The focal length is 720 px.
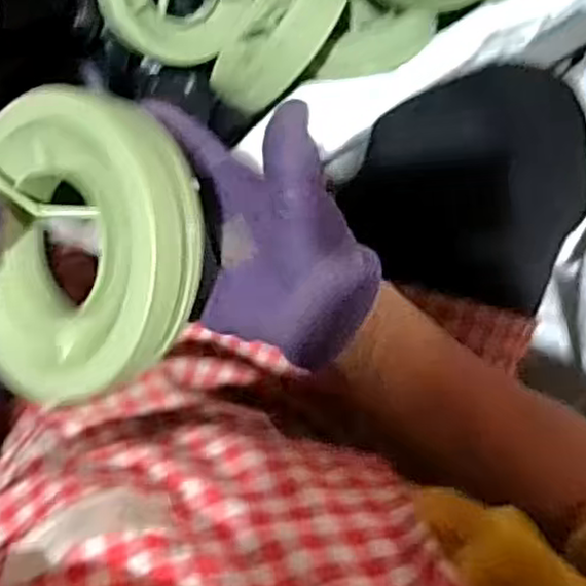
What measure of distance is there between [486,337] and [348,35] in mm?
285

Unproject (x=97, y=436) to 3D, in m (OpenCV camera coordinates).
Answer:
(-0.109, 0.078, 0.403)

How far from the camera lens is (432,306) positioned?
0.464 meters

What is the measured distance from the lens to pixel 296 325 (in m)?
0.351

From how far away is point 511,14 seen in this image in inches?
23.04

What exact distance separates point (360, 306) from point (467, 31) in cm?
33.6

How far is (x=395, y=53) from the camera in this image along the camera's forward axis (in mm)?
603

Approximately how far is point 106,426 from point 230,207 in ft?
0.478

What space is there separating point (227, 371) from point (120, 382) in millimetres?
152

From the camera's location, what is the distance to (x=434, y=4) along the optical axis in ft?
1.836

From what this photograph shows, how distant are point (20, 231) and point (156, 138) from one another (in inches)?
3.82

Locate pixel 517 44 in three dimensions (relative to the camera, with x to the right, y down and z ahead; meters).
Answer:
(0.183, -0.205, 0.591)

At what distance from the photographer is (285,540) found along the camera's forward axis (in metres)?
0.271

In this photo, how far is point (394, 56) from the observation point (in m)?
0.604

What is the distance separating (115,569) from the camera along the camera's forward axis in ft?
0.859

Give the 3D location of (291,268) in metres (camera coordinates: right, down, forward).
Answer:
(-0.002, -0.012, 0.342)

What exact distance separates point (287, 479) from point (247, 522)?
0.092ft

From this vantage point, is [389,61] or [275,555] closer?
[275,555]

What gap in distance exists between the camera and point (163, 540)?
267 millimetres
